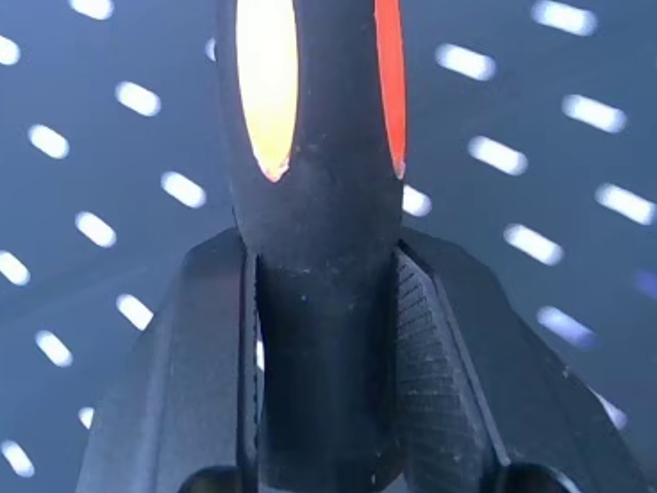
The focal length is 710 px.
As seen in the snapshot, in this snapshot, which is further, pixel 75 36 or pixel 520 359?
pixel 75 36

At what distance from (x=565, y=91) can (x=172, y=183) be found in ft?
0.283

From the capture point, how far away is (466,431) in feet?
0.217

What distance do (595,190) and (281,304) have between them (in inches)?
3.90

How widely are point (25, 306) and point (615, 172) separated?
0.136 m

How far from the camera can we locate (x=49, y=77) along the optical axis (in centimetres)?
14.5

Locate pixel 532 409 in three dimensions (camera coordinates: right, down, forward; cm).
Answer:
(1.8, 1.4, 6.6)

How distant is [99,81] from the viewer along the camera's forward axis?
0.478ft

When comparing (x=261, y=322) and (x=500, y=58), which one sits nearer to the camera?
(x=261, y=322)

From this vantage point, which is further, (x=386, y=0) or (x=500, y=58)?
(x=500, y=58)

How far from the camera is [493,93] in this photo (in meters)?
0.151

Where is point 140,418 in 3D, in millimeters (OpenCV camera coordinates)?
(-17, 15, 63)

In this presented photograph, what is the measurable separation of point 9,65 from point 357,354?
0.350ft

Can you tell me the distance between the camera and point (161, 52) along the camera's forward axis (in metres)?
0.145

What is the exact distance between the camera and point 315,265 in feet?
0.265

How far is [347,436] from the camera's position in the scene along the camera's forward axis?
0.087 m

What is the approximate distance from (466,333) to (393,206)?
1.9cm

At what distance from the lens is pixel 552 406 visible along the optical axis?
0.221ft

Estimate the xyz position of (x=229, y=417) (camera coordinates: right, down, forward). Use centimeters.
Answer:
(-0.9, 1.5, 6.3)

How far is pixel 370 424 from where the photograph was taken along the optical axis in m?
0.087

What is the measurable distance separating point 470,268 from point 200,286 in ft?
0.099
